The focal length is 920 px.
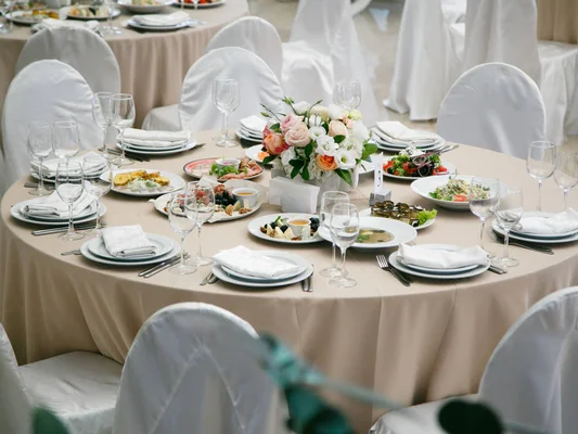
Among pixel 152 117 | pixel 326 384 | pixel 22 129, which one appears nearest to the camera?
pixel 326 384

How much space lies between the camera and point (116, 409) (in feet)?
6.34

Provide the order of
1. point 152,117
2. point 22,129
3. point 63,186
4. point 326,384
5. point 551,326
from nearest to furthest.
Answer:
point 326,384 < point 551,326 < point 63,186 < point 22,129 < point 152,117

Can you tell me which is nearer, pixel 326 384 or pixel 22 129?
pixel 326 384

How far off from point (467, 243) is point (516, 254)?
0.13 m

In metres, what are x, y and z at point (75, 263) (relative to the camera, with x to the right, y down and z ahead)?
(-0.54, 0.12, 2.33)

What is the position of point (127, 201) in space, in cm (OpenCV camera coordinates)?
(-49, -5, 281)

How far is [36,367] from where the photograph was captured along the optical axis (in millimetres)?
2480

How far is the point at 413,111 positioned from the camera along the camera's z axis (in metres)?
6.62

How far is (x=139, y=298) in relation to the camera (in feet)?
7.26

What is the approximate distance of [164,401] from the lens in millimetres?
1878

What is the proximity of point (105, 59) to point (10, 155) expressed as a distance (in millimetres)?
971

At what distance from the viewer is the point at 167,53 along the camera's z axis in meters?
4.99

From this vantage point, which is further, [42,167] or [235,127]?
[235,127]

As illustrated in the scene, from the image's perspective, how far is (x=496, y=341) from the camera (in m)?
2.29

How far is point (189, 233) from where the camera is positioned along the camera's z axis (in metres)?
2.48

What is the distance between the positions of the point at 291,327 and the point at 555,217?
2.85 ft

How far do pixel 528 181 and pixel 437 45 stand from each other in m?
3.70

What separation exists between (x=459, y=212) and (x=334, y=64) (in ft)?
10.7

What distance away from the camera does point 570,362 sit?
198 centimetres

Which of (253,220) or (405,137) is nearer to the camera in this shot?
(253,220)

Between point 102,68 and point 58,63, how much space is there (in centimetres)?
76

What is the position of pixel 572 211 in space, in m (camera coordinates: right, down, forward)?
(0.79, -0.02, 2.57)
